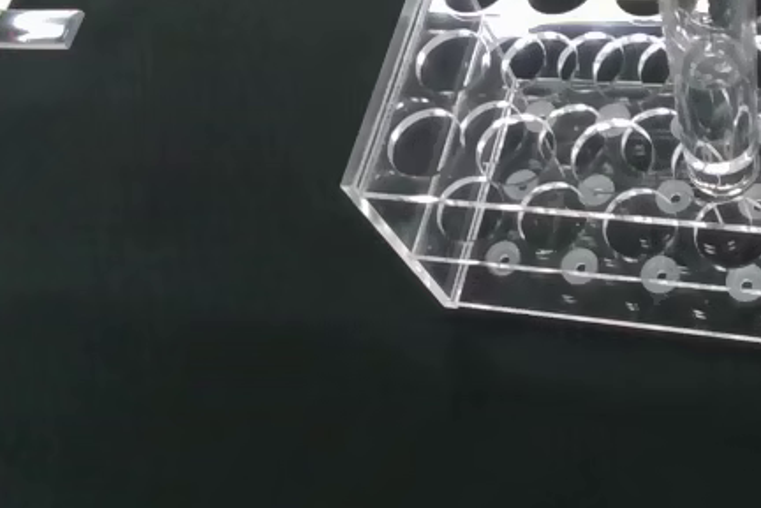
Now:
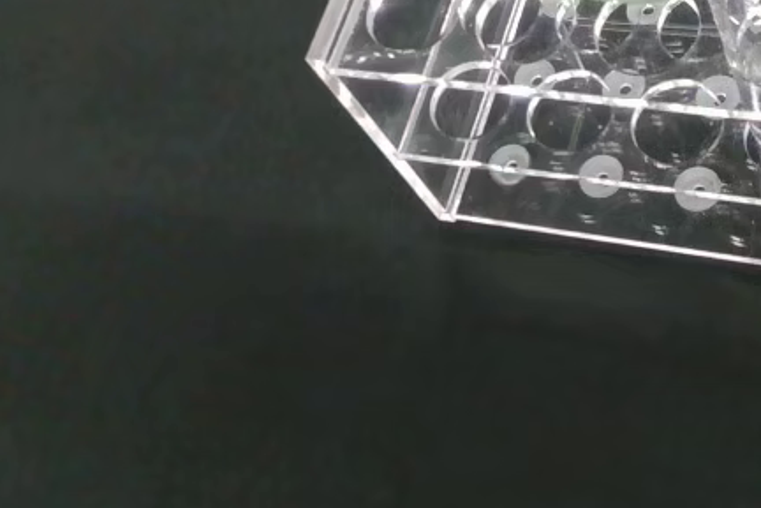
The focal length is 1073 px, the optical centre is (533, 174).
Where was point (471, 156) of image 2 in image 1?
[469, 255]
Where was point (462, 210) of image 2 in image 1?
[463, 299]
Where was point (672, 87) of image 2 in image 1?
[634, 194]
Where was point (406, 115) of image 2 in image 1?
[417, 223]
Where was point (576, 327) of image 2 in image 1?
[564, 396]
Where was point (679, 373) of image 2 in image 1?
[650, 431]
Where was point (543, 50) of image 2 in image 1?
[529, 161]
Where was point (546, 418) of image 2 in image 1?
[541, 475]
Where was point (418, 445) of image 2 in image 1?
[433, 502]
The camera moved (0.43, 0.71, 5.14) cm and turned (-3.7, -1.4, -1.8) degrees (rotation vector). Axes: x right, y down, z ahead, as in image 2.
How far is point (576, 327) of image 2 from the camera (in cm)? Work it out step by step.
In image 1: (564, 396)
Lens distortion: small
Without the rotation = (564, 396) rotated by (3.7, 1.4, 1.8) degrees = (584, 326)
Parallax in x = 584 - 576 = 8 px, too small to triangulate
Depth ≈ 24.9 cm
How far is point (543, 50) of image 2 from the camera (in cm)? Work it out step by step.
In image 1: (529, 161)
Lens distortion: small
Without the rotation = (529, 161) rotated by (3.7, 1.4, 1.8) degrees = (557, 92)
Parallax in y = 92 - 50 = 42 px
Pixels from centre = 92 - 174 = -82 px
Depth = (focal length · move down - pixels from centre · move ahead) / parallax = (1073 · 0.71 - (-82) · 5.14) / 42 = (761.83 - (-421.48)) / 42 = 1183.31 / 42 = 28.2 cm
